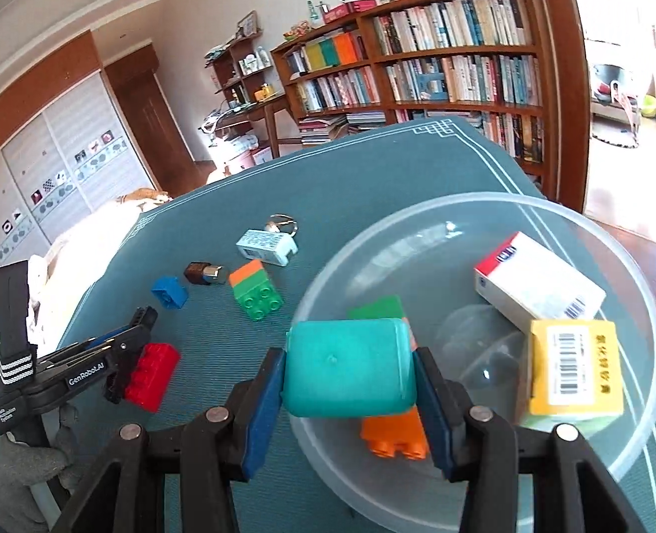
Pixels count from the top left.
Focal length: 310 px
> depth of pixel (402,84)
Roughly 1.264 m.
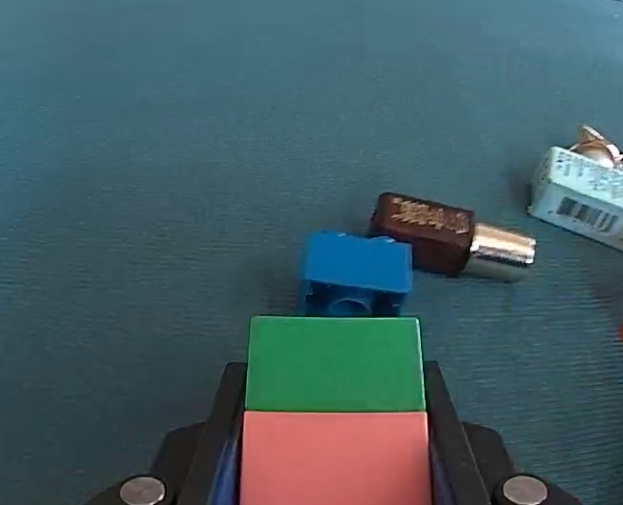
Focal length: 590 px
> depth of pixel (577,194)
Roughly 0.216 m.
